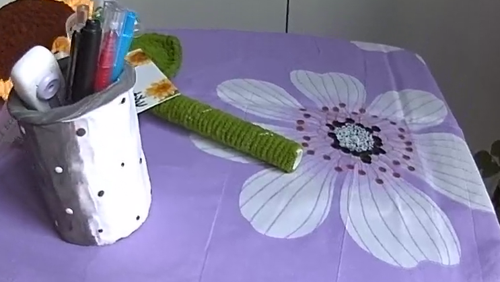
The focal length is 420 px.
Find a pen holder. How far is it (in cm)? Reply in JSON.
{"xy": [87, 162], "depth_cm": 21.0}
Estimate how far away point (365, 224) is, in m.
0.260
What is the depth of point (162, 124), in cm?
34.6
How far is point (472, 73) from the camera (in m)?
0.660
